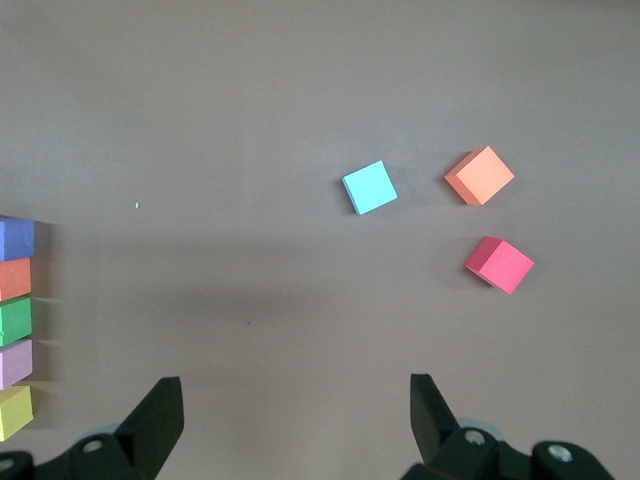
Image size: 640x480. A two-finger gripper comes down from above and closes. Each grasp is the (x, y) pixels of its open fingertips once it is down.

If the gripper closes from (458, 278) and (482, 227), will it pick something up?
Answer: No

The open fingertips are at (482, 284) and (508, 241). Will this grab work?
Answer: Yes

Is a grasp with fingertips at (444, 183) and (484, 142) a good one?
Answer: Yes

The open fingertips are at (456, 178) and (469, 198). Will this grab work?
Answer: No

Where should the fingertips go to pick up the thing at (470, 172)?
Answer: [[455, 156], [495, 197]]

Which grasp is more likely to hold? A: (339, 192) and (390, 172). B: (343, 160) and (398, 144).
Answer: A

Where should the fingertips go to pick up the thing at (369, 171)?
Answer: [[344, 199], [391, 177]]

